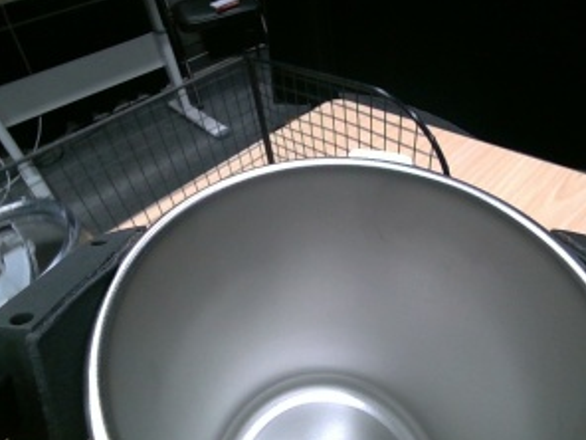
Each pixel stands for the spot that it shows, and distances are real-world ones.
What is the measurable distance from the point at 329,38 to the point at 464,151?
3.860ft

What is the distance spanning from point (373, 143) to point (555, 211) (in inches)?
9.02

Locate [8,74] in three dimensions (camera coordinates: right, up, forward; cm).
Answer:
(-110.6, 56.8, 171.4)

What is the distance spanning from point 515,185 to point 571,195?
2.05 inches

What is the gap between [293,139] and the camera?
58.2 centimetres

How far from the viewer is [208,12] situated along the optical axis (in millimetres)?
1976

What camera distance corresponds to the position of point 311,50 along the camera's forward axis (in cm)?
153.3

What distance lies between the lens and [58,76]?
5.850ft

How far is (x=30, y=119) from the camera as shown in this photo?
6.250ft

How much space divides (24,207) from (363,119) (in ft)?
1.535

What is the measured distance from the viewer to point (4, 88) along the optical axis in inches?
66.48

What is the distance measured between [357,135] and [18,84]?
5.480ft

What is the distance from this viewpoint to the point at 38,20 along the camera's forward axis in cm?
169.0

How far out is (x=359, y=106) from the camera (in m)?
0.631

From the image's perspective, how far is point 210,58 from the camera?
98.65 inches

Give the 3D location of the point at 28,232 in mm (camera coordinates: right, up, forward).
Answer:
(-122, -6, 202)

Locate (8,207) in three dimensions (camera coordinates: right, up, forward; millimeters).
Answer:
(-140, 6, 216)
